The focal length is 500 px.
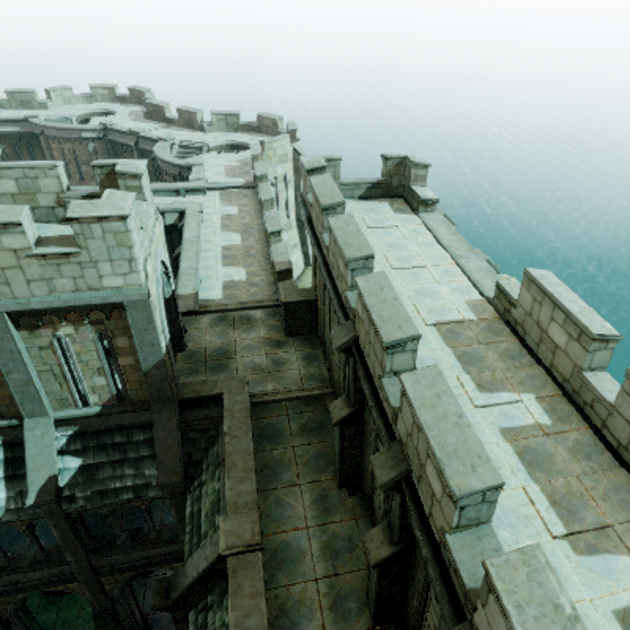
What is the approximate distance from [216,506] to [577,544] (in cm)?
928

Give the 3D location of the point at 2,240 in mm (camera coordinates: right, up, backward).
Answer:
(-6605, 1561, -11688)

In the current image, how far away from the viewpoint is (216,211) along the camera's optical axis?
94.7ft

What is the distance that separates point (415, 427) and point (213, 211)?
24.1 meters

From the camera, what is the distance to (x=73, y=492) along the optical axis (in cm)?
1472

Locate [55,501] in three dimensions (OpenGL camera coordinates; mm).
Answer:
(-6722, -4951, -13873)

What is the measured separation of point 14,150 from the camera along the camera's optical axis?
45.3 meters

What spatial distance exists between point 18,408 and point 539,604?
14088mm

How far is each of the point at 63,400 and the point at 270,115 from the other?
1248 inches

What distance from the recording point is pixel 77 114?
46.5 meters

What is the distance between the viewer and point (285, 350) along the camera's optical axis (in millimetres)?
17733

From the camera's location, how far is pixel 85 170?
44.2 meters

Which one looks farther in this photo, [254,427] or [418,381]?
[254,427]

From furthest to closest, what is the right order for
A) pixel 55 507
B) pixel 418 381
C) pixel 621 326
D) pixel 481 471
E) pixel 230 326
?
1. pixel 621 326
2. pixel 230 326
3. pixel 55 507
4. pixel 418 381
5. pixel 481 471

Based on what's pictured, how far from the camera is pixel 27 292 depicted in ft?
40.7

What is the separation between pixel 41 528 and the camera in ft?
58.9

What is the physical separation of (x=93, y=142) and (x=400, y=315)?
4127 cm

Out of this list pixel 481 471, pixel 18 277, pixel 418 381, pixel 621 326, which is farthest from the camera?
pixel 621 326

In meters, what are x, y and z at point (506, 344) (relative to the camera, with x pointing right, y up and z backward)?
(4.01, -0.62, -10.11)

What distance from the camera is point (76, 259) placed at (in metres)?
12.2

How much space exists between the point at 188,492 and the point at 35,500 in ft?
12.4

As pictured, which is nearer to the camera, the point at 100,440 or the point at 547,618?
the point at 547,618

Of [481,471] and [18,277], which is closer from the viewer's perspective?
[481,471]
